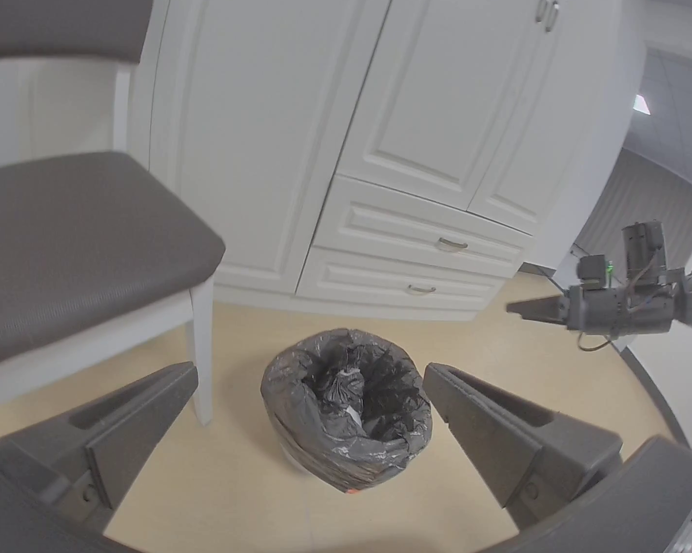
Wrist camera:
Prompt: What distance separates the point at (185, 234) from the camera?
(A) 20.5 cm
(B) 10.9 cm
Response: (A)

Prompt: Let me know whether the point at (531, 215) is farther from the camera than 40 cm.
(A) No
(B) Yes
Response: (B)

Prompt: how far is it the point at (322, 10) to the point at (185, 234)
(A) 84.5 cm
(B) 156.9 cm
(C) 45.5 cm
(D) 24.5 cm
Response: (C)

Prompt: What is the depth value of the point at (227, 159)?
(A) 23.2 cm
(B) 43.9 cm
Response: (B)

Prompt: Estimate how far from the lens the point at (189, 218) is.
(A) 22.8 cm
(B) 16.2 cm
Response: (A)

